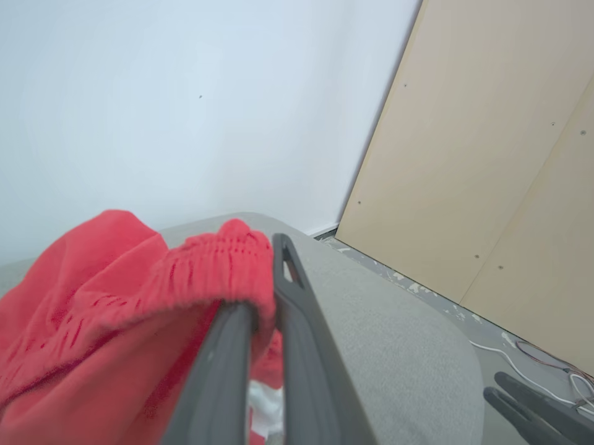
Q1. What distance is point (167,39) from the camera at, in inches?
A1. It's 19.6 inches away.

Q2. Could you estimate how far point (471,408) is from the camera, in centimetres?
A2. Roughly 37.4 centimetres.

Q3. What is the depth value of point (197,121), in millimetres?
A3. Close to 611 millimetres.

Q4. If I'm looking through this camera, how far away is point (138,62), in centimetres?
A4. 47.4 centimetres.

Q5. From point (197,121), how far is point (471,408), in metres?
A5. The distance is about 0.654 metres.

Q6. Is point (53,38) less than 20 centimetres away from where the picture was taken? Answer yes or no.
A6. No.

